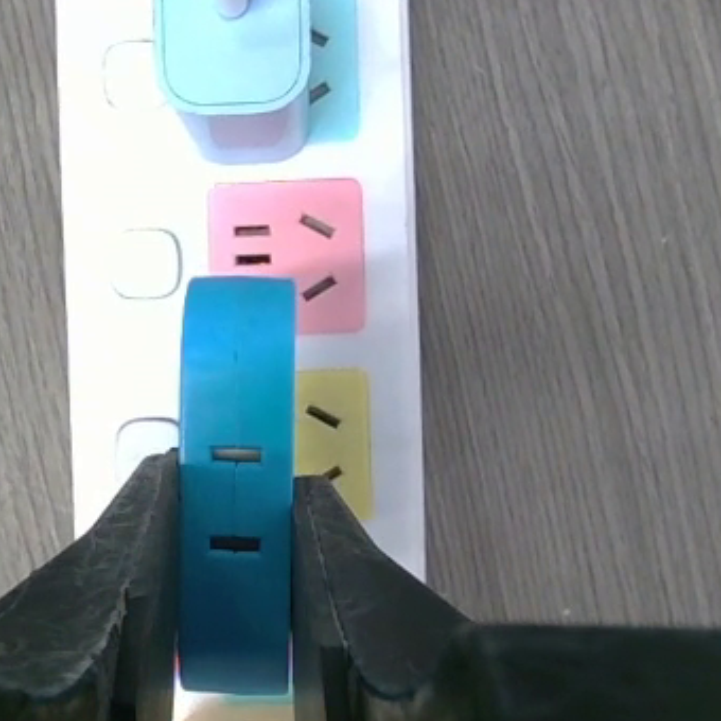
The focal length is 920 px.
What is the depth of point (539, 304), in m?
0.229
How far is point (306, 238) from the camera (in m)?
0.200
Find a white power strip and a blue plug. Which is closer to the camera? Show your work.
White power strip: at (155, 202), depth ~ 20.1 cm
Blue plug: at (230, 64), depth ~ 15.8 cm
Compare the depths: 15.8 < 20.1
Closer: blue plug
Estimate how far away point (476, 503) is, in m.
0.231
